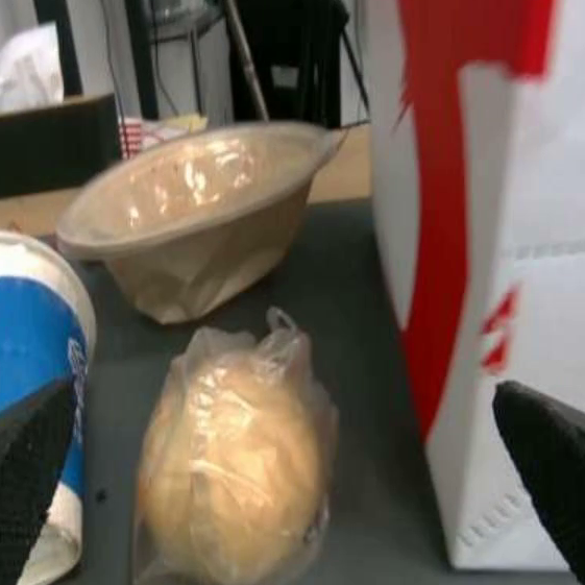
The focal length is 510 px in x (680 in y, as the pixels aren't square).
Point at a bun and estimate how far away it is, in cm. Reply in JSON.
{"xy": [229, 466], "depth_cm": 18.2}
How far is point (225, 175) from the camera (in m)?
0.440
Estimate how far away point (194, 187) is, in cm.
43.7
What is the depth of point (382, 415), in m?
0.264
